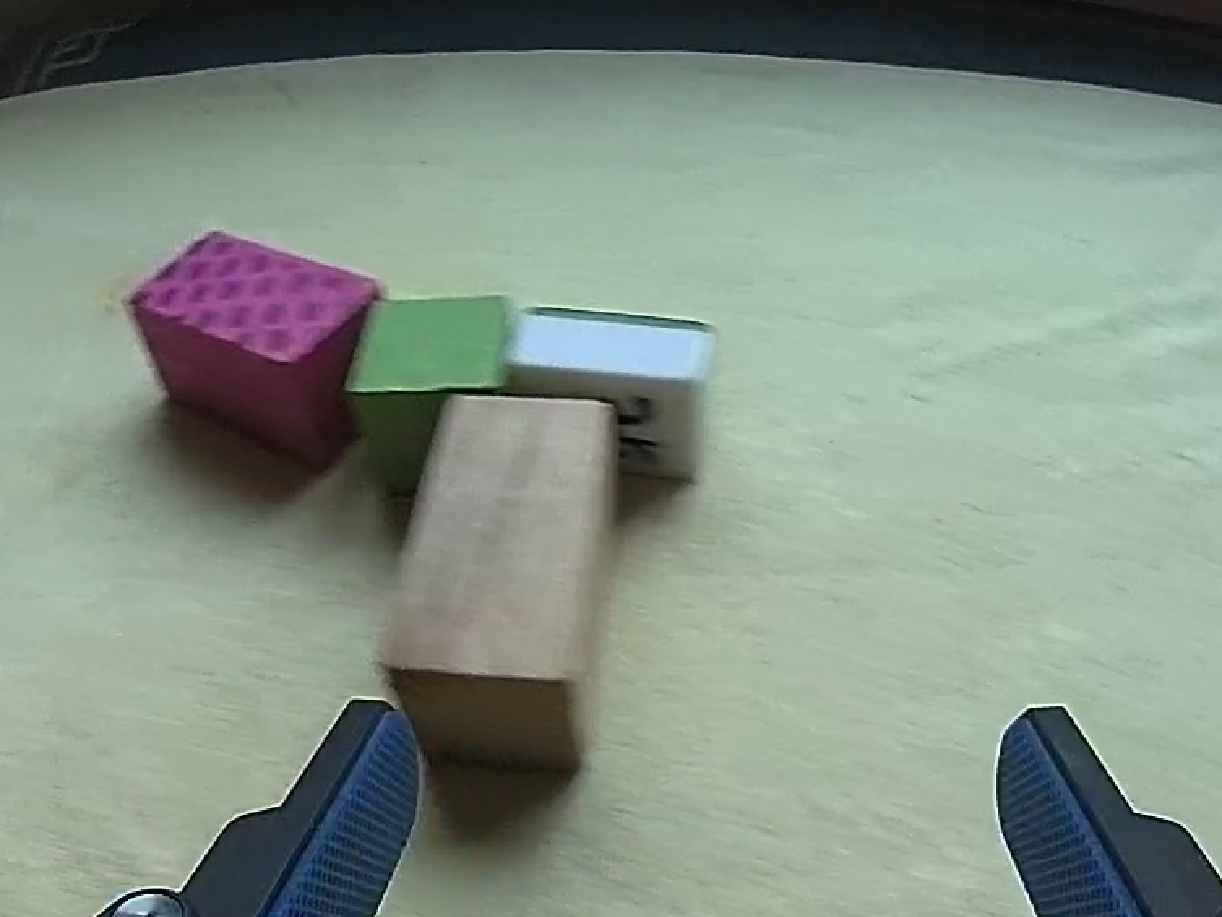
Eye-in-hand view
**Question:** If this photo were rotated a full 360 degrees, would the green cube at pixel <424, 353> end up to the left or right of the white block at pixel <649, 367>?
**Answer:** left

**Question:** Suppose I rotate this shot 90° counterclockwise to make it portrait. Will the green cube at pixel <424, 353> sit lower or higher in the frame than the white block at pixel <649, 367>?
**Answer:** lower

